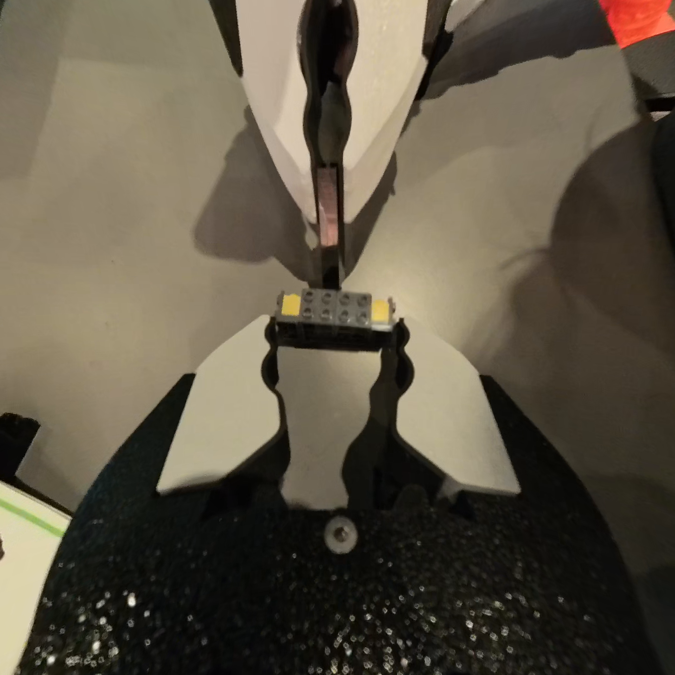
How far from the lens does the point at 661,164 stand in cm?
16.7

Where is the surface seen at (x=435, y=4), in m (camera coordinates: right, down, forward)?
(0.030, -0.100, 0.085)

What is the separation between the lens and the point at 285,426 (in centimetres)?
7.5

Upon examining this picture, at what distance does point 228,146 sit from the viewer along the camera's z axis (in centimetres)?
17.5

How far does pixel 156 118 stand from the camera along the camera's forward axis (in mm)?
180

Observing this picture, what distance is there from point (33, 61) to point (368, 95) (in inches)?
10.19

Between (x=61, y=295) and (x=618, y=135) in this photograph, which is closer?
(x=61, y=295)

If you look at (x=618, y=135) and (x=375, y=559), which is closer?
(x=375, y=559)

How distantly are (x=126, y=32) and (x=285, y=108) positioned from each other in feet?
0.69

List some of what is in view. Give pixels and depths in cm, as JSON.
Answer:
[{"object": "grey studded lego assembly", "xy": [334, 310], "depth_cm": 12.7}]

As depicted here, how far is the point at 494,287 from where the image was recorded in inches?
5.98

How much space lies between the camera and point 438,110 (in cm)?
18.4

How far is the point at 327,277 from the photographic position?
5.19 inches

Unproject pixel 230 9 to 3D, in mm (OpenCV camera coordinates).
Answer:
(-36, -110, 95)

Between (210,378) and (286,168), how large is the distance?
0.09m

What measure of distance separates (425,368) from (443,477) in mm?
38

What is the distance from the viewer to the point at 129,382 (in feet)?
0.45

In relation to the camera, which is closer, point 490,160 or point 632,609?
point 632,609
